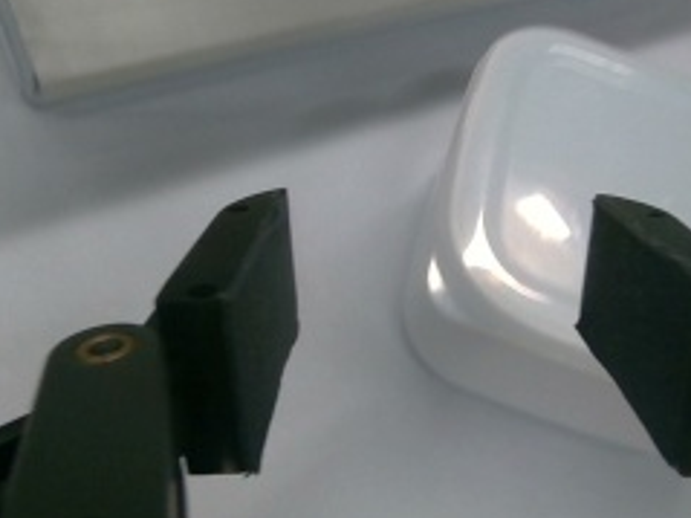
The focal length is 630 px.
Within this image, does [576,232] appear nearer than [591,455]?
Yes

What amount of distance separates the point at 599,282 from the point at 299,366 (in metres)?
0.11

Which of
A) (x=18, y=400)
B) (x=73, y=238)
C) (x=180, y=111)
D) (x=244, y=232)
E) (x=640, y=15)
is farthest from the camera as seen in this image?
(x=640, y=15)

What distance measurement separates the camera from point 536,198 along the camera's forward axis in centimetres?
16.1

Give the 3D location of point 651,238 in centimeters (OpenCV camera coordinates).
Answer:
(4.6, -0.3, 8.9)

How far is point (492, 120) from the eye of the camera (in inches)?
6.72

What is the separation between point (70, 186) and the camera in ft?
0.69

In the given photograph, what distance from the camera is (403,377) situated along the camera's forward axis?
201 millimetres

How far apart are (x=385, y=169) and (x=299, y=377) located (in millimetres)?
89

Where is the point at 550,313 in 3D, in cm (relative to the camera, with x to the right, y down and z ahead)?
(4.9, 1.3, 14.5)

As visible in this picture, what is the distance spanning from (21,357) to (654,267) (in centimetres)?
16.7

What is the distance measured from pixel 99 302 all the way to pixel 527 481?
5.58 inches

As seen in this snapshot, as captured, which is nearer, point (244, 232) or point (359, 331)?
point (244, 232)

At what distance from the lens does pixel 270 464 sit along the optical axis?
0.18 meters

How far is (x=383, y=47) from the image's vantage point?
27.0 cm

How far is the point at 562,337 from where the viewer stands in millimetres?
144

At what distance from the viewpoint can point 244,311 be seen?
8.2 cm

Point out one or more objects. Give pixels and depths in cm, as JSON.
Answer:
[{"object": "tub", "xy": [669, 140], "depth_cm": 18.3}]
